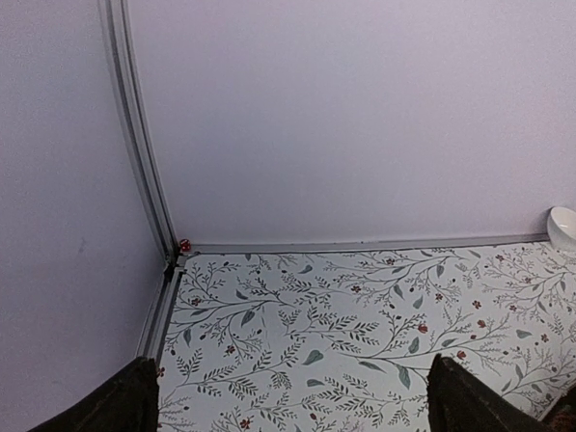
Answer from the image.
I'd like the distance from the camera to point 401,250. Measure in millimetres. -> 590 millimetres
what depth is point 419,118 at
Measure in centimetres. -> 47.3 centimetres
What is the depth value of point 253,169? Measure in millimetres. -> 530 millimetres
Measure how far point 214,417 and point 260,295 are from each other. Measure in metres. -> 0.209 metres
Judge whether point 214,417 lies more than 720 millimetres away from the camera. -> no
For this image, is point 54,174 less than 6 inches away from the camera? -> no
